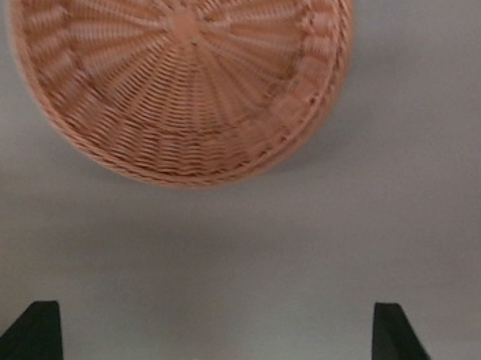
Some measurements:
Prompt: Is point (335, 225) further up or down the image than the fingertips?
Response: up

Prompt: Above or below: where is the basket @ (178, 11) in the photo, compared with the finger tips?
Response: above

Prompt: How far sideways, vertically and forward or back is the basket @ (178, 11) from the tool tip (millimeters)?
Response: left: 62, then up: 116, then forward: 353

